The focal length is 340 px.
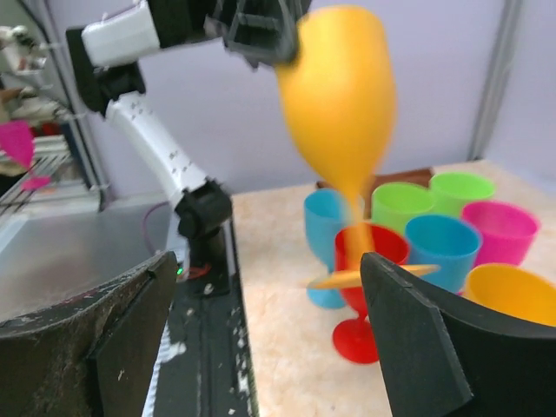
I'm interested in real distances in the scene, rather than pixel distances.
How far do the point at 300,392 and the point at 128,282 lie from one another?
0.375 metres

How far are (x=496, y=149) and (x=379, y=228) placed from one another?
0.731 metres

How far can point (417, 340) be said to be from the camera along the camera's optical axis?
9.2cm

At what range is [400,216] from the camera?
0.437 m

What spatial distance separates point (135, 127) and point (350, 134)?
0.427m

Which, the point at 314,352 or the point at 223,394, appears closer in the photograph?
the point at 223,394

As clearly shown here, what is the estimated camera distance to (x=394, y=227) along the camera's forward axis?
1.465 ft

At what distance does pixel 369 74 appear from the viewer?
0.670 feet

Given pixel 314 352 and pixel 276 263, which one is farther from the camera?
pixel 276 263

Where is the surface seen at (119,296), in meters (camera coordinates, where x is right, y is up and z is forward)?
(-0.044, -0.024, 0.095)

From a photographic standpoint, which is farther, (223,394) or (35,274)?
(35,274)

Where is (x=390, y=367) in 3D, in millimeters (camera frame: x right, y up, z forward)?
(37, -52, 112)

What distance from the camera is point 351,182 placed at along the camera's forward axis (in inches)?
8.82

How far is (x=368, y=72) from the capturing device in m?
0.204

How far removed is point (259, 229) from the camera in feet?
2.345

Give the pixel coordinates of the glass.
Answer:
[340,95]

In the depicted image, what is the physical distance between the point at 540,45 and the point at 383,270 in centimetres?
93.9

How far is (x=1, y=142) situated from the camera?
0.864 metres
